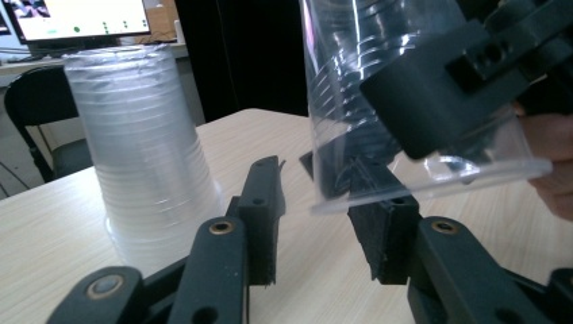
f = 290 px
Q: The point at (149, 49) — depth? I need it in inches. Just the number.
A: 5.8
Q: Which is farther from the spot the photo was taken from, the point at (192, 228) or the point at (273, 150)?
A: point at (273, 150)
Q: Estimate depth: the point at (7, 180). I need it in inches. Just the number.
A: 44.6
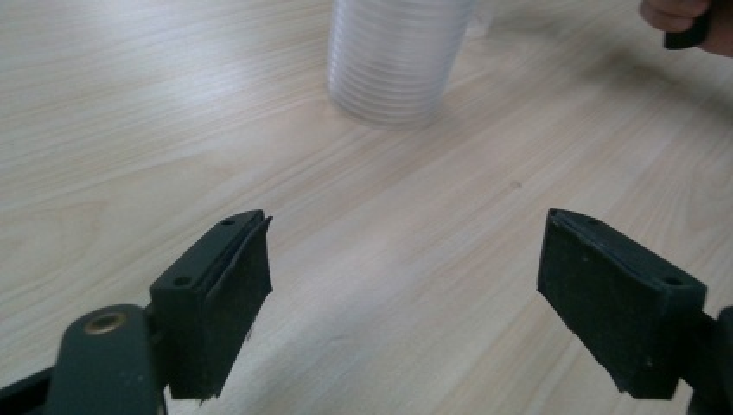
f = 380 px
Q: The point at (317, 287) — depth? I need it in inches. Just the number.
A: 5.9
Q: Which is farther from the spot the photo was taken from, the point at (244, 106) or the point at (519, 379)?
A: point at (244, 106)
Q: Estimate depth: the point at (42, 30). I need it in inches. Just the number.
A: 8.7
